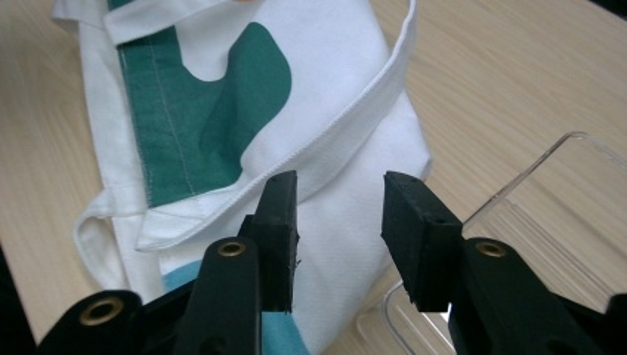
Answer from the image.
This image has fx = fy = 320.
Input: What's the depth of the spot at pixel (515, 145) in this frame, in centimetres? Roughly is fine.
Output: about 27 cm
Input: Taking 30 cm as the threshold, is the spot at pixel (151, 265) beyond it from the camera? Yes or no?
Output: no
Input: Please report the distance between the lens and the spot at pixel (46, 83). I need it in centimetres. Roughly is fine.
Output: about 28 cm
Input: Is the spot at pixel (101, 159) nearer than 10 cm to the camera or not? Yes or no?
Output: no
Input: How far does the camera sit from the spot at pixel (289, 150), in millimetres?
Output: about 165 mm
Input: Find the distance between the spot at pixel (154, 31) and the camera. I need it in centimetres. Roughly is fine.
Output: about 26 cm
